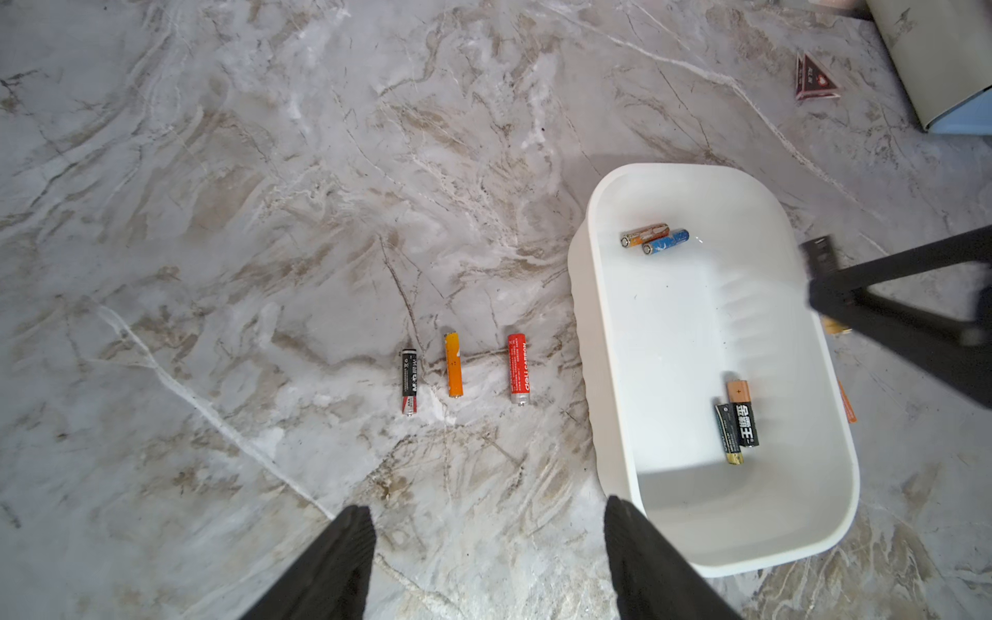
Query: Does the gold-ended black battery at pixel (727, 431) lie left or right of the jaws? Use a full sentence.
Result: For alignment with the gold-ended black battery at pixel (727, 431), the direction of travel is right.
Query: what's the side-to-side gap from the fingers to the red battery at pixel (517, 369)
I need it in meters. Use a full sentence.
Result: To be in line with the red battery at pixel (517, 369), the fingertips should slide 0.020 m to the right.
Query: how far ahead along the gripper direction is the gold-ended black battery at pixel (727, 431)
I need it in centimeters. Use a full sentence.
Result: Measured along the approach axis, the fingertips are short of the gold-ended black battery at pixel (727, 431) by 14.6 cm.
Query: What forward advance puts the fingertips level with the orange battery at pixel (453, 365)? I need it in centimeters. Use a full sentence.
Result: Looking down the gripper's axis, the fingertips are behind the orange battery at pixel (453, 365) by 14.4 cm.
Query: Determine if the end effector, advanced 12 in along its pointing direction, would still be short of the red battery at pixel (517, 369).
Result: No.
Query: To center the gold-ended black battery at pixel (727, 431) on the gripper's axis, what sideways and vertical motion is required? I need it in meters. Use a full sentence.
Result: To line the gripper up with the gold-ended black battery at pixel (727, 431) in its own frame, it should move 0.188 m to the right and 0.108 m down.
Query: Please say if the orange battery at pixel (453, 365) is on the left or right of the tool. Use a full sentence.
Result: To grasp the orange battery at pixel (453, 365), the jaws have to slide left.
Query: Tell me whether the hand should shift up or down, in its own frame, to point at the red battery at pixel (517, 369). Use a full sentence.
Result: To aim directly at the red battery at pixel (517, 369), the end effector must shift, in its own frame, down.
